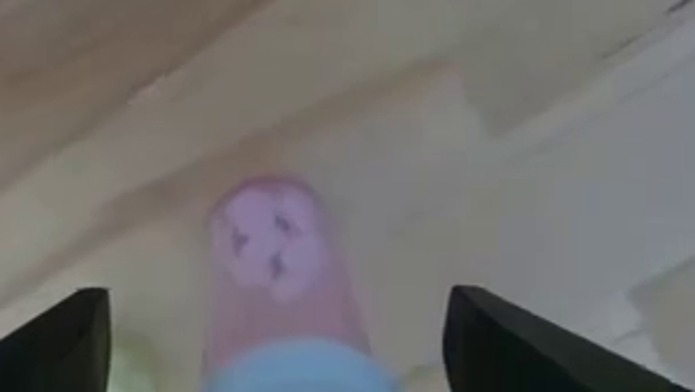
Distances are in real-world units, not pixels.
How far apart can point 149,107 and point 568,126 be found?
0.075 meters

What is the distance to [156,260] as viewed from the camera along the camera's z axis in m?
0.142

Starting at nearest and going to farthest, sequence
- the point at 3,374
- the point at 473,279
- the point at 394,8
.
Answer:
the point at 3,374 < the point at 394,8 < the point at 473,279

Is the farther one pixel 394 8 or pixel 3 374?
pixel 394 8

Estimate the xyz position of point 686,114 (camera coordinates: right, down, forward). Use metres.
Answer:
(0.059, -0.014, 0.145)

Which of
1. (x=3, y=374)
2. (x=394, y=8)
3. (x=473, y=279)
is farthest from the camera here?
(x=473, y=279)

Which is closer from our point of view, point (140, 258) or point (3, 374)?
point (3, 374)

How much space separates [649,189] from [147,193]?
0.093m

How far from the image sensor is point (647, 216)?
0.153m

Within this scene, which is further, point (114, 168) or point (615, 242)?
point (615, 242)

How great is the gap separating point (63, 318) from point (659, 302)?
0.120 m

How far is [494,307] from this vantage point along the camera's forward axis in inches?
4.02

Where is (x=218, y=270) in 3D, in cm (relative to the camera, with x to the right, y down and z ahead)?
(-2.2, 1.2, 12.4)

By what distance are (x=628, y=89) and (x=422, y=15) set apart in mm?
39

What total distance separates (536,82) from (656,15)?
0.071 ft

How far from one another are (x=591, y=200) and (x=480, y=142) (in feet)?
0.081

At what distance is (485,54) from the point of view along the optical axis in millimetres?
135

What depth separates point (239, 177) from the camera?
13.7 cm

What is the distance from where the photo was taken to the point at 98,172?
13.3 centimetres

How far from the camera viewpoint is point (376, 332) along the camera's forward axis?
155 mm

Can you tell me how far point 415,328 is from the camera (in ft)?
0.512

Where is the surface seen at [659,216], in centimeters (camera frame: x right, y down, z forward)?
(5.7, 0.4, 15.3)

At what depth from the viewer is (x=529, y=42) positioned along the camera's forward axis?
0.136 metres
